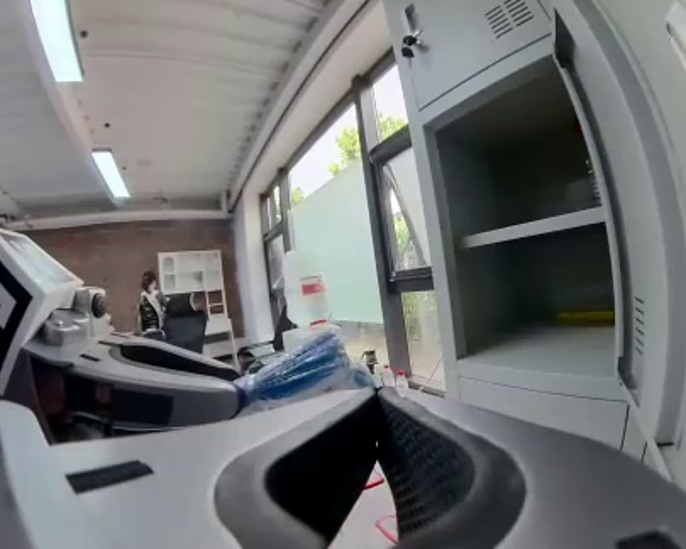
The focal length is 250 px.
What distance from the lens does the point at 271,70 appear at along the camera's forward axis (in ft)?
6.075

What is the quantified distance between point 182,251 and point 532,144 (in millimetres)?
4608

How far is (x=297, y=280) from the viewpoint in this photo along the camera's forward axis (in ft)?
4.879

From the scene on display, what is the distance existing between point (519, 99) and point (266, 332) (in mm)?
3804

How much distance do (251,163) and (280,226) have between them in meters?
0.903

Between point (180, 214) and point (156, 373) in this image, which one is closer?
point (156, 373)

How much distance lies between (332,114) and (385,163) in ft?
3.103

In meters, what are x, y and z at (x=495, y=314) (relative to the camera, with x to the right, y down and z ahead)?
(0.322, 0.089, 0.483)

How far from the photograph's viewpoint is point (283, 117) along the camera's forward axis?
7.189 feet

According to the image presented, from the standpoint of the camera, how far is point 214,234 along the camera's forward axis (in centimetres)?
413.9

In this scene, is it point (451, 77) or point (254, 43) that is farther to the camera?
point (254, 43)

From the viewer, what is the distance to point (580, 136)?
378 millimetres

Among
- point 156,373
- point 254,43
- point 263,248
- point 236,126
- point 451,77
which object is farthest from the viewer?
point 263,248

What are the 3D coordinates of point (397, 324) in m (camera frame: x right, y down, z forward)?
(0.332, 0.315, 1.551)

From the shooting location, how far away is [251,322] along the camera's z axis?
378.1 cm

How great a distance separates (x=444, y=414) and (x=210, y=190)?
4836 millimetres

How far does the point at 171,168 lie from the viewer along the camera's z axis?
3.109m

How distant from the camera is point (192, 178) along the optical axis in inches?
138.78

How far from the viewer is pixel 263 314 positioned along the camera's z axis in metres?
3.653

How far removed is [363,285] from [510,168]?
1.369 metres

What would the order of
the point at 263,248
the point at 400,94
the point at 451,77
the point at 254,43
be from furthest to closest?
the point at 263,248 → the point at 254,43 → the point at 400,94 → the point at 451,77

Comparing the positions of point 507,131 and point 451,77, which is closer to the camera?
point 451,77

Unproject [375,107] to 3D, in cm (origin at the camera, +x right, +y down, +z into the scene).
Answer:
(19.6, -116.9, 157.2)
